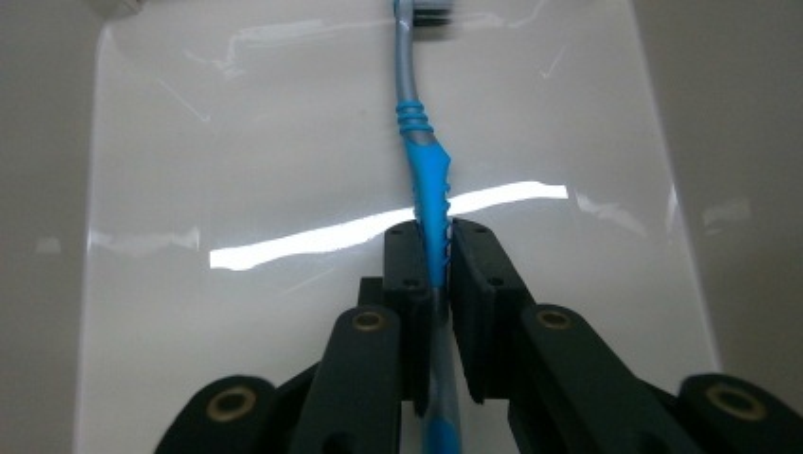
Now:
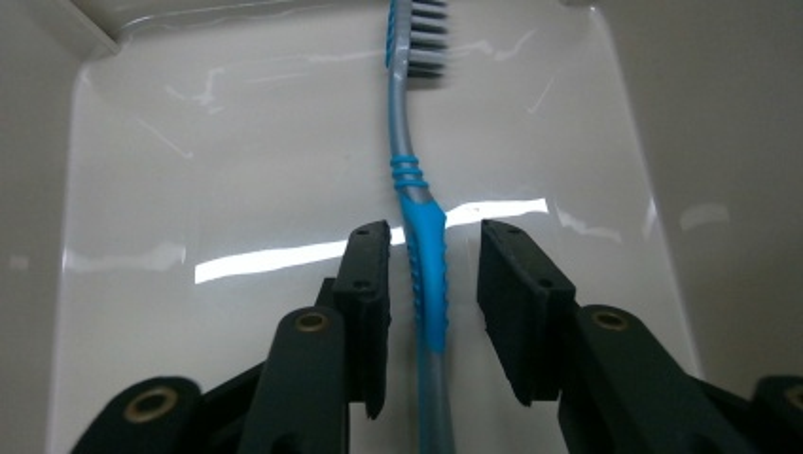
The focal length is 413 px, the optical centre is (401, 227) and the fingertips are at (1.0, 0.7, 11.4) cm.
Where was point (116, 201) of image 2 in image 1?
[137, 175]
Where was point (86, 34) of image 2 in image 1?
out of view
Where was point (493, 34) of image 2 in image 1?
[505, 4]
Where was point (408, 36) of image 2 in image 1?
out of view
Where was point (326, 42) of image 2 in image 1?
[339, 7]
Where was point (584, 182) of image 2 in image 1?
[602, 166]
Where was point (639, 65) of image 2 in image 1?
[658, 39]
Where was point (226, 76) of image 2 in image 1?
[246, 41]
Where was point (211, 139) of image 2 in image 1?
[229, 104]
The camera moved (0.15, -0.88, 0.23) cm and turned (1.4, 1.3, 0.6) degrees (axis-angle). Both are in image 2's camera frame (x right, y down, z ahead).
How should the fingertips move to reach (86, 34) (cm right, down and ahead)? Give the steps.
Match in image 1: out of view, so can't triangulate
Estimated depth ≈ 12.3 cm
Right of the camera = (x − centre x) × depth / focal length = (86 − 401) × 12.3 / 413 = -9.4 cm
Down from the camera = (y − centre y) × depth / focal length = (34 − 227) × 12.3 / 413 = -5.7 cm
From the fingertips = (right, down, depth) − fingertips = (-9.4, -5.7, 12.3) − (1.0, 0.7, 11.4) = (-10.4, -6.4, 0.9) cm
Would closing now pinch that exact spot? no
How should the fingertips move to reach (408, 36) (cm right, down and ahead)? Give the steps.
Match in image 1: out of view, so can't triangulate
Estimated depth ≈ 12.2 cm
Right of the camera = (x − centre x) × depth / focal length = (408 − 401) × 12.2 / 413 = 0.2 cm
Down from the camera = (y − centre y) × depth / focal length = (36 − 227) × 12.2 / 413 = -5.6 cm
From the fingertips = (right, down, depth) − fingertips = (0.2, -5.6, 12.2) − (1.0, 0.7, 11.4) = (-0.8, -6.3, 0.8) cm
Would closing now pinch that exact spot? no
